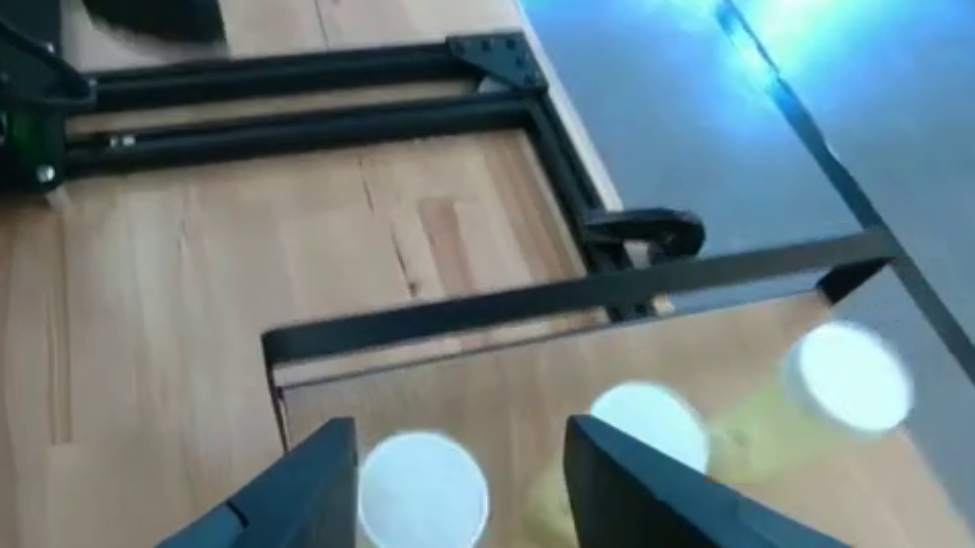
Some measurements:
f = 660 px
> Fingertips: closer than 0.047m to the white cap at (421, 498)?
yep
